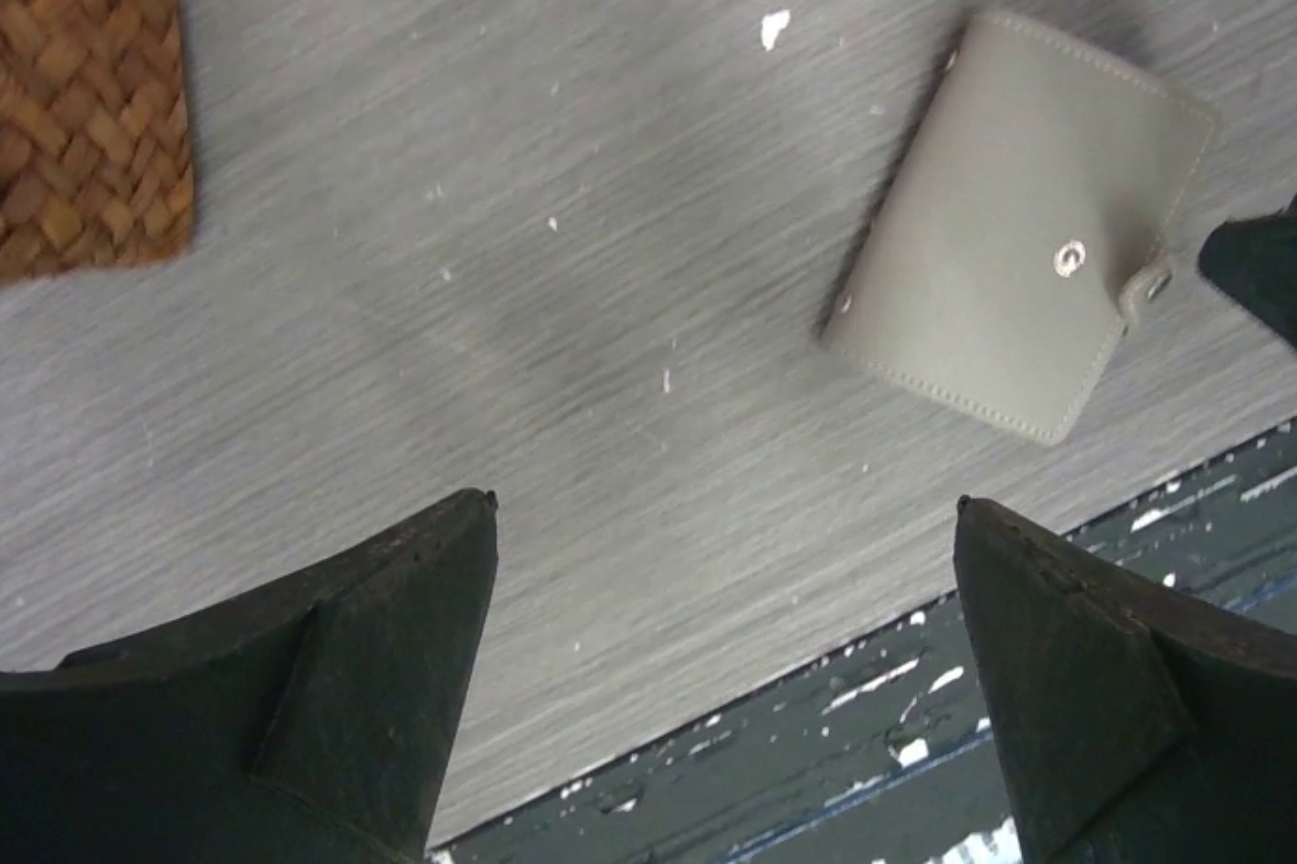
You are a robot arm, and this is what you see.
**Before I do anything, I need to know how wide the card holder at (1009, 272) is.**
roughly 3.2 inches

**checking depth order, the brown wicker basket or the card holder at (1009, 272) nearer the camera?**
the brown wicker basket

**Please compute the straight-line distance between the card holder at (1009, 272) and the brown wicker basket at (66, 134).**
roughly 8.9 inches

